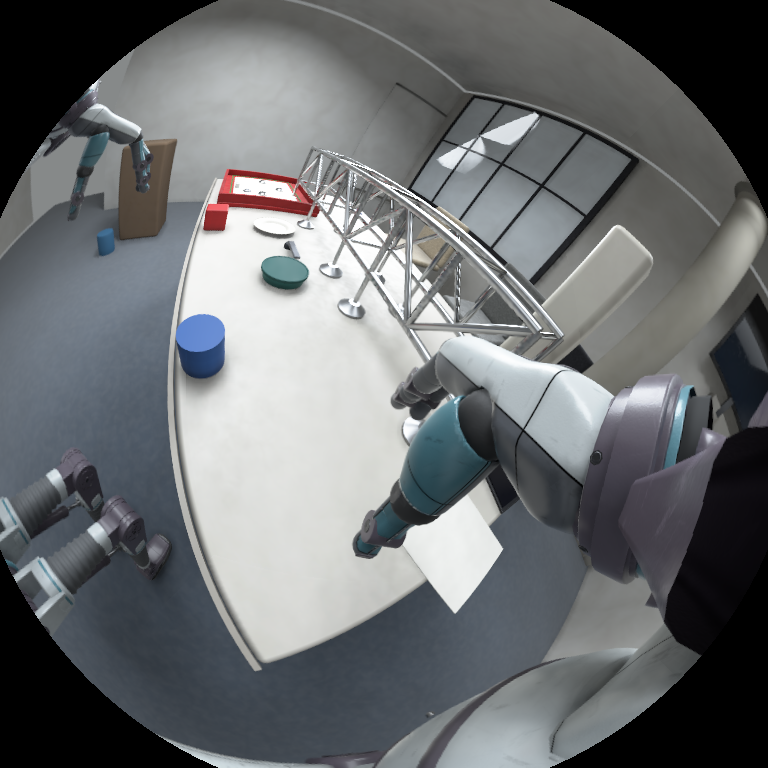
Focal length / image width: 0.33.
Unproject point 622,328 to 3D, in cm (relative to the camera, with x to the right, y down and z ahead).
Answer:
(206.7, -48.1, 145.0)

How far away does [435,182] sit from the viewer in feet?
8.730

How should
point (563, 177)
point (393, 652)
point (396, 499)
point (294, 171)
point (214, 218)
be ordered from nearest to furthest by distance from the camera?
point (396, 499) < point (214, 218) < point (393, 652) < point (563, 177) < point (294, 171)

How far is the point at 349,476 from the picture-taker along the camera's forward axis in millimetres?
449

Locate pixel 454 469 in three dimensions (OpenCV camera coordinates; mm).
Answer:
(28, 34, 94)

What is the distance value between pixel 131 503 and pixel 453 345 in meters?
1.303

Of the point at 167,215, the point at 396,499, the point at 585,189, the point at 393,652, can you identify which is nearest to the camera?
the point at 396,499

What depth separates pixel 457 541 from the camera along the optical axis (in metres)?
0.457

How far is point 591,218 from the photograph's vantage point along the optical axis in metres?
1.382

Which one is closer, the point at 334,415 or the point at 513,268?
the point at 334,415

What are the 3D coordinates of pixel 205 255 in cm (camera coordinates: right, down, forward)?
(-57.1, -41.1, 59.0)

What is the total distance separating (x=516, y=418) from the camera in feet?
0.245

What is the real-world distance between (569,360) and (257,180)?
8.020 ft

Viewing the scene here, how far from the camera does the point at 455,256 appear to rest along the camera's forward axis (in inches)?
16.94

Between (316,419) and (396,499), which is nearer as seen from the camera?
(396,499)

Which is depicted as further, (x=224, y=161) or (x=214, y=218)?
(x=224, y=161)

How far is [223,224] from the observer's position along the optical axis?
2.225ft

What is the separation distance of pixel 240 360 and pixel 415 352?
509 millimetres

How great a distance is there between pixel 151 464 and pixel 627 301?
132.45 inches

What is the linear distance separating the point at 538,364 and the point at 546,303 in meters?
0.630

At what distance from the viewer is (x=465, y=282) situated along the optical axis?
271.4 cm

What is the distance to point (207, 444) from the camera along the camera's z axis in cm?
34.9

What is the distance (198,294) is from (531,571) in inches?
95.40
